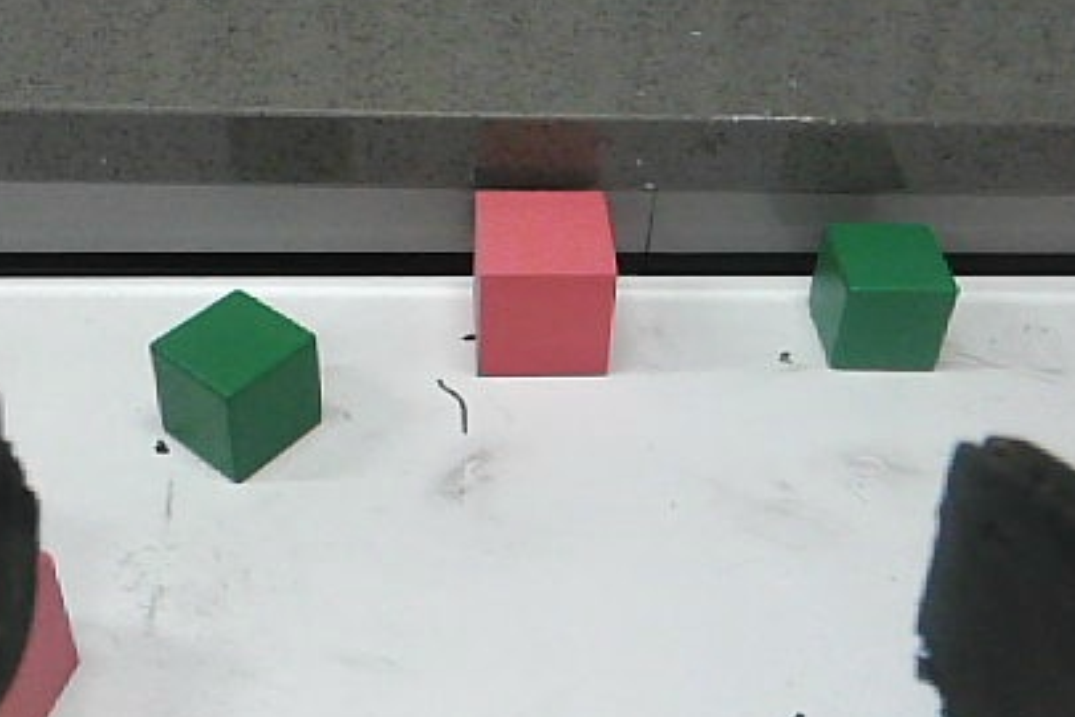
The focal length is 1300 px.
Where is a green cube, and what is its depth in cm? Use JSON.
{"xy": [234, 370], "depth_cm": 50.9}
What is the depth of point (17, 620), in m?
0.099
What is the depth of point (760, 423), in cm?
56.3
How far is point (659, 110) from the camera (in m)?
0.590
